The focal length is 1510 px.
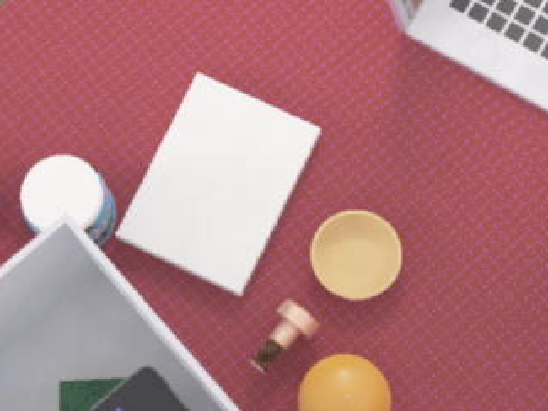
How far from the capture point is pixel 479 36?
140.3 centimetres

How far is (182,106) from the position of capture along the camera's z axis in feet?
4.535

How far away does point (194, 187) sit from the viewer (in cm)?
136.7

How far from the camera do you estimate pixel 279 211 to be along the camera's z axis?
1362 mm

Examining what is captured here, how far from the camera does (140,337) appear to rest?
4.453 feet

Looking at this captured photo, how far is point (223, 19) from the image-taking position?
1421 millimetres

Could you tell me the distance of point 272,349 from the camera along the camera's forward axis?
133.0 centimetres
